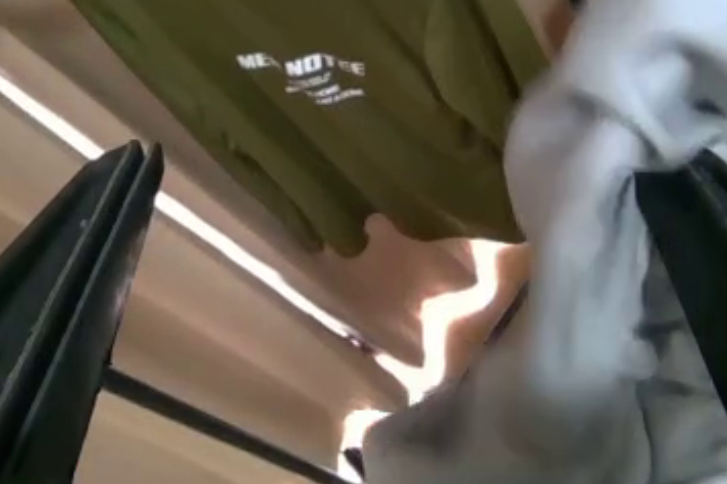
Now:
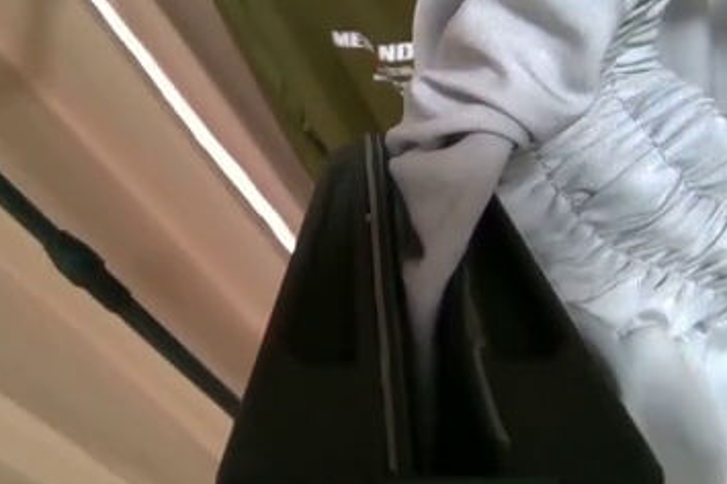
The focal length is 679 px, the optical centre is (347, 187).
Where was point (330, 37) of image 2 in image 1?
[236, 62]
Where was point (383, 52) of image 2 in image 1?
[291, 67]
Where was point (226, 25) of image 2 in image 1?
[125, 66]
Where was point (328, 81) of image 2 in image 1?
[244, 101]
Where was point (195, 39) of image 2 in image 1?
[97, 89]
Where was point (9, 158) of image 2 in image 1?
out of view
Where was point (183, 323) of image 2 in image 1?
[151, 360]
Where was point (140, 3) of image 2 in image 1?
[32, 68]
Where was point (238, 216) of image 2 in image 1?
[181, 247]
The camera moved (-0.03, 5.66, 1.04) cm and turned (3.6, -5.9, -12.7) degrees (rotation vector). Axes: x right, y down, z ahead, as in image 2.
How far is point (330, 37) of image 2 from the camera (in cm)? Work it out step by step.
In image 1: (236, 62)
Lens distortion: small
Corrected for the turn = (236, 62) rotated by (-3.6, 5.9, 12.7) degrees = (332, 93)
Disparity in y = 93 - 37 = 56 px
Pixels from centre = 93 - 187 = -94 px
Depth = (focal length × move down - pixels from centre × move ahead) / disparity = (679 × 5.66 - (-94) × 1.04) / 56 = (3843.14 - (-97.76)) / 56 = 3940.9 / 56 = 70.4 cm
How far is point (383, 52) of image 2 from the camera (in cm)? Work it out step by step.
In image 1: (291, 67)
Lens distortion: small
Corrected for the turn = (291, 67) rotated by (-3.6, 5.9, 12.7) degrees = (383, 109)
Disparity in y = 109 - 52 = 57 px
Pixels from centre = 109 - 187 = -78 px
Depth = (focal length × move down - pixels from centre × move ahead) / disparity = (679 × 5.66 - (-78) × 1.04) / 57 = (3843.14 - (-81.12)) / 57 = 3924.26 / 57 = 68.8 cm
